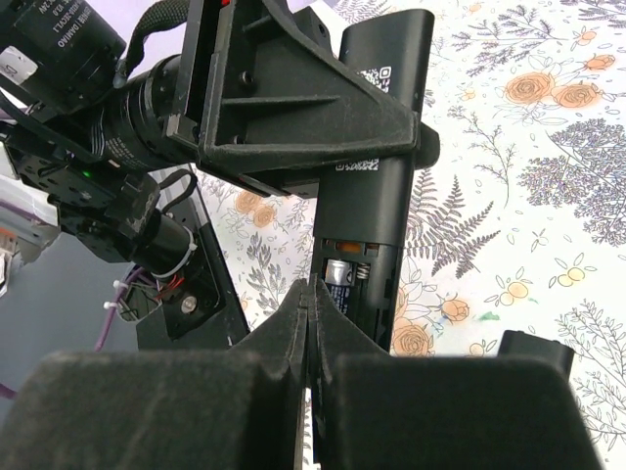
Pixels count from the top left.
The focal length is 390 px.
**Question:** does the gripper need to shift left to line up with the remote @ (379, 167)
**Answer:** No.

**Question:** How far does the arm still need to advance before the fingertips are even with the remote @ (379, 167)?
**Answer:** About 2.8 cm.

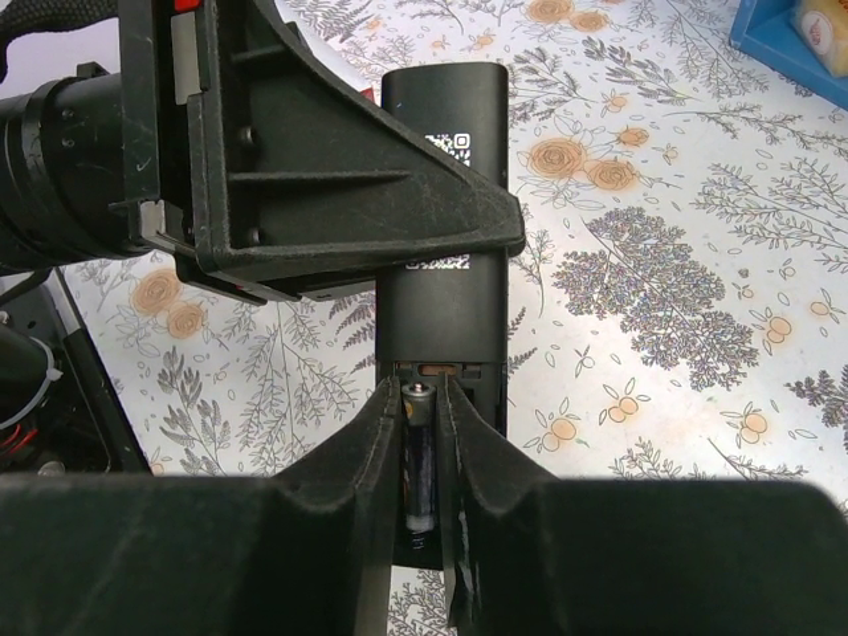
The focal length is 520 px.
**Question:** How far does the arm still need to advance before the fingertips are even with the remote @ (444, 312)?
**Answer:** About 1.6 cm.

